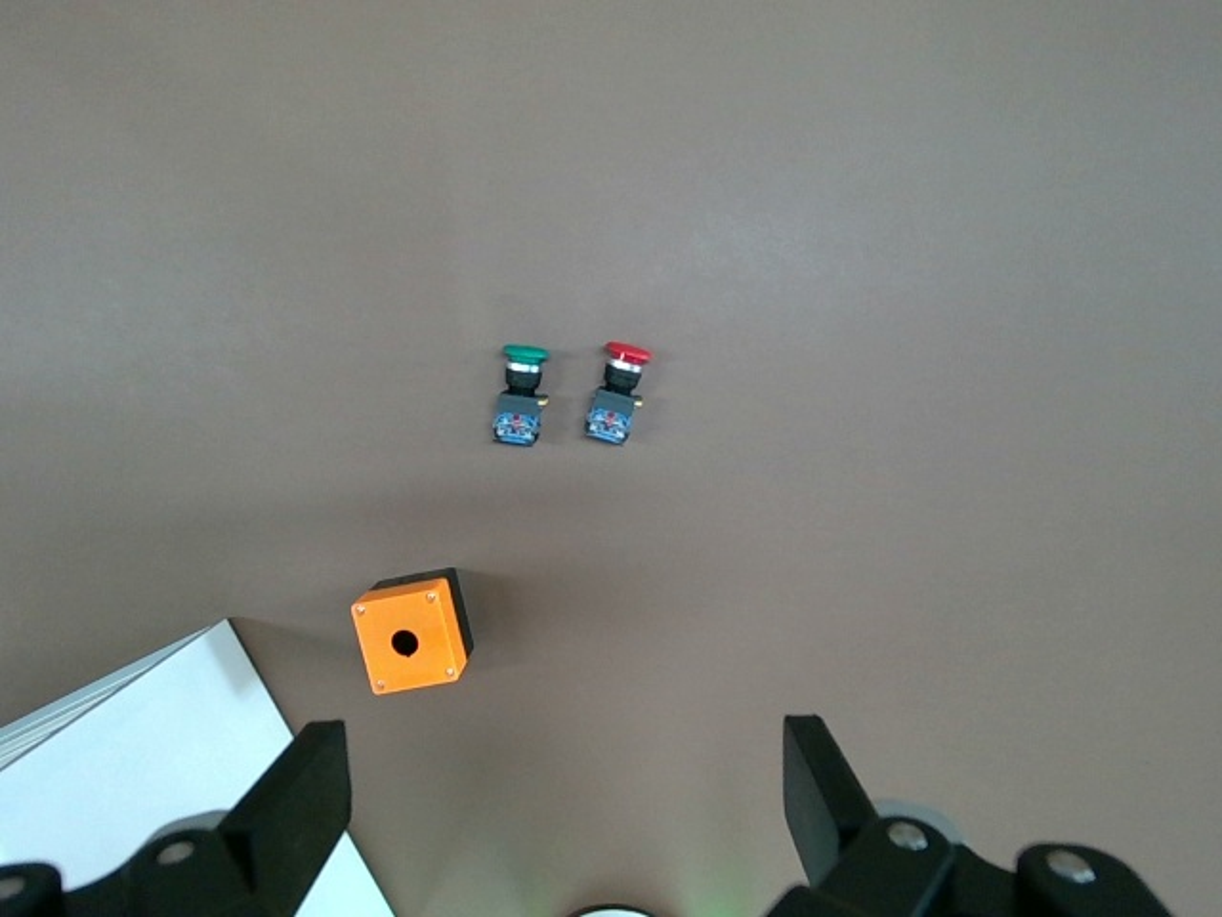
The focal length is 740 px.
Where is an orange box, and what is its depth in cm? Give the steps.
Location: (413, 631)
Endpoints: (400, 578), (426, 684)
Apparent size = sqrt((426 - 400)**2 + (684 - 578)**2) = 109 px
Real size ~ 8.8 cm
Depth = focal length * real size / apparent size = 740 * 8.8 / 109 = 59.7 cm
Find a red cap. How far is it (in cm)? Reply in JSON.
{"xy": [634, 354], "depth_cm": 58.6}
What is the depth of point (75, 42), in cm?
58.1
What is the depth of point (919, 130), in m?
0.576
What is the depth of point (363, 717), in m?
0.665
